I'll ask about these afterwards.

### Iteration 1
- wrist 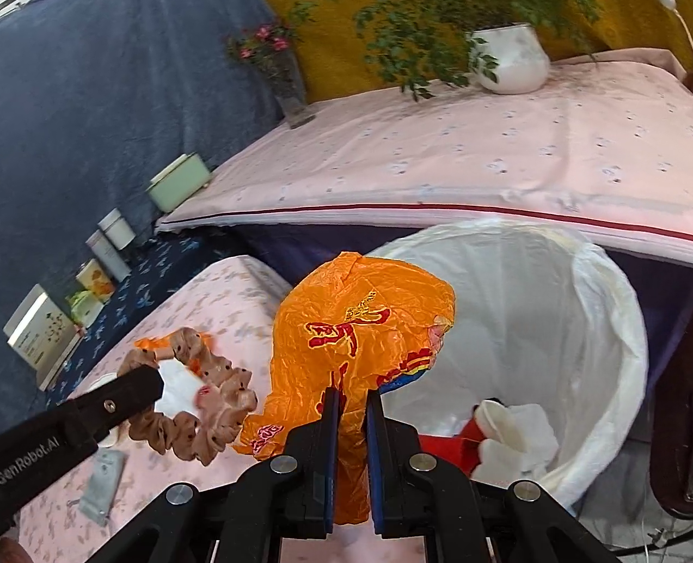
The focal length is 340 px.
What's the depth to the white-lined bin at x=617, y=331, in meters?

0.156 metres

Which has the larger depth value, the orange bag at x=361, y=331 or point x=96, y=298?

point x=96, y=298


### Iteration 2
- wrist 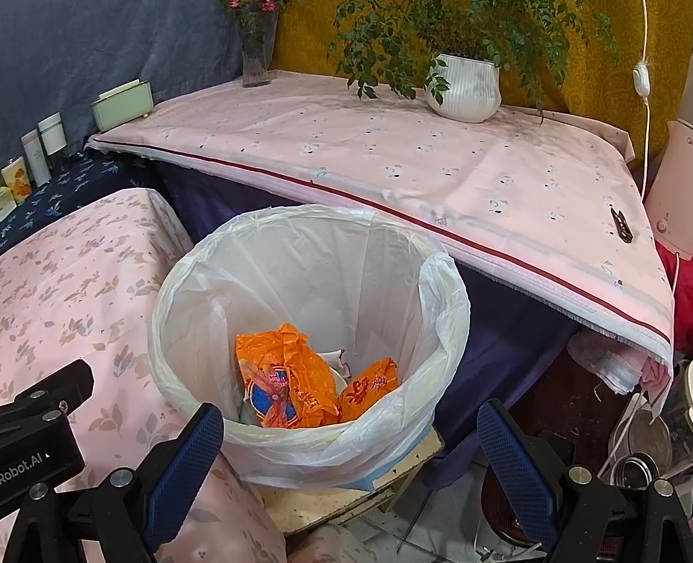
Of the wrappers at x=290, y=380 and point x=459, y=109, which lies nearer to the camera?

the wrappers at x=290, y=380

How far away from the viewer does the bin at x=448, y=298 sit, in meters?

0.246 metres

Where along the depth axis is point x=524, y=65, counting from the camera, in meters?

0.425 metres

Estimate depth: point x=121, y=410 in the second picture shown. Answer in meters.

0.188 metres

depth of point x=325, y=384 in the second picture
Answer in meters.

0.332 metres

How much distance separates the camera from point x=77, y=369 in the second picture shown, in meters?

0.113 metres

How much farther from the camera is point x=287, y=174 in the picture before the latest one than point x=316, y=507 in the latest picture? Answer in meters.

0.265 metres

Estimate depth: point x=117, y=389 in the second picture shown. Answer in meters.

0.201 metres

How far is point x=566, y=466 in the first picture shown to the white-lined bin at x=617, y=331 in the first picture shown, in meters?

0.092 metres

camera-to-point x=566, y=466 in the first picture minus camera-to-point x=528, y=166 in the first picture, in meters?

-0.179 metres

